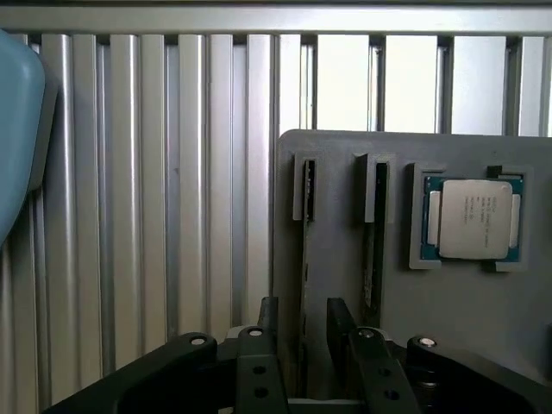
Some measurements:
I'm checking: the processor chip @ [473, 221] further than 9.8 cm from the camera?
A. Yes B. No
A
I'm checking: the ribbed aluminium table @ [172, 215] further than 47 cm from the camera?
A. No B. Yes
A
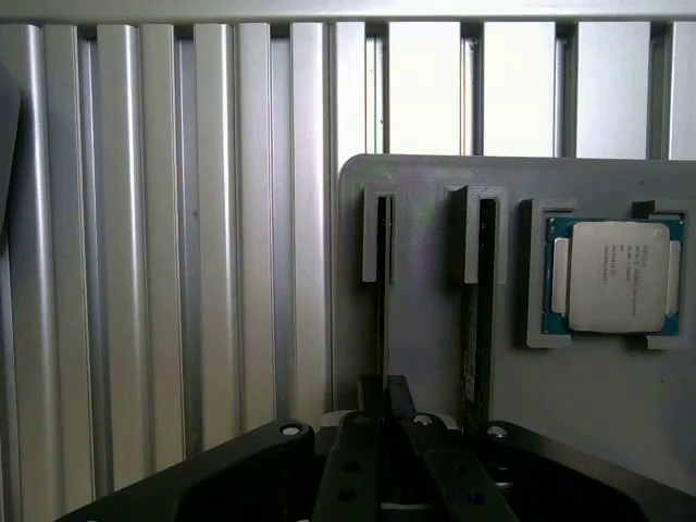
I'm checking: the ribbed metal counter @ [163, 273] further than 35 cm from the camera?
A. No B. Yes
A
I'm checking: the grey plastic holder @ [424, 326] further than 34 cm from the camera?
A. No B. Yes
A
